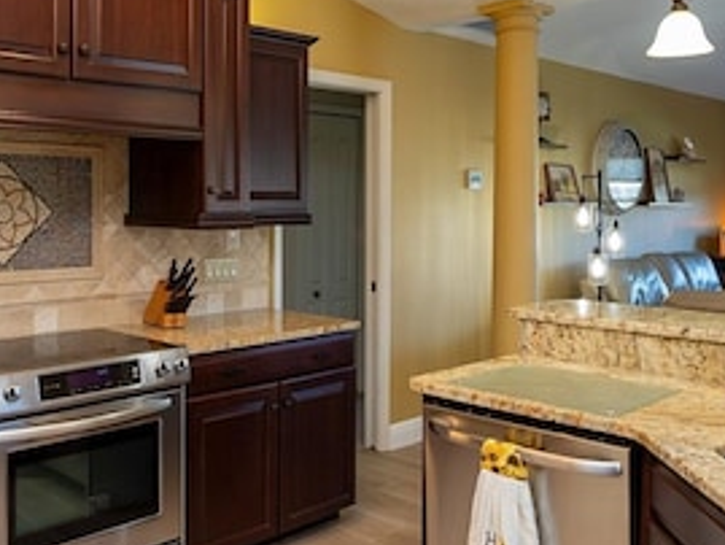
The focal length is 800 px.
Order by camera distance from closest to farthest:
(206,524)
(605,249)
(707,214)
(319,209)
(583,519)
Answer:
(583,519)
(206,524)
(319,209)
(605,249)
(707,214)

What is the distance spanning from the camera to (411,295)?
485 centimetres

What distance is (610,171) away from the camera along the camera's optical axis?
6870mm

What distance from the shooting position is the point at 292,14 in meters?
4.07

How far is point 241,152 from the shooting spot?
10.8 feet

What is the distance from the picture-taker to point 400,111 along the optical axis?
4701mm

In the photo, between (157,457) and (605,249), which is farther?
(605,249)

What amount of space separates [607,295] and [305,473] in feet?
12.3

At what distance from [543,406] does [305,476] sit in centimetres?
159

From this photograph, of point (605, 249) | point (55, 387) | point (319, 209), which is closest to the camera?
point (55, 387)

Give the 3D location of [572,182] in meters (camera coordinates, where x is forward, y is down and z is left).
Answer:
(6.46, -0.74, -1.67)

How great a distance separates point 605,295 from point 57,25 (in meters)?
4.94

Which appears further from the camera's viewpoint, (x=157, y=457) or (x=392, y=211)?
(x=392, y=211)

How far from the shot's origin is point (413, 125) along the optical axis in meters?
4.80

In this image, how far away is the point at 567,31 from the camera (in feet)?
18.2

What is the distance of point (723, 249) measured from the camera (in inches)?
351

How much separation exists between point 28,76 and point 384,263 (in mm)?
2448

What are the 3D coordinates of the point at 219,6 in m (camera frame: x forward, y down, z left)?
(3.15, -1.08, 0.58)

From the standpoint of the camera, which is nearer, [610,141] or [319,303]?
[319,303]

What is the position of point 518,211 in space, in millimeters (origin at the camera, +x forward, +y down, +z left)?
(4303, -336, -823)

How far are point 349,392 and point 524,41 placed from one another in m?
2.09

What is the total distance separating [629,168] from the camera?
23.4 feet

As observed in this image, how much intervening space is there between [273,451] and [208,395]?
1.43 feet
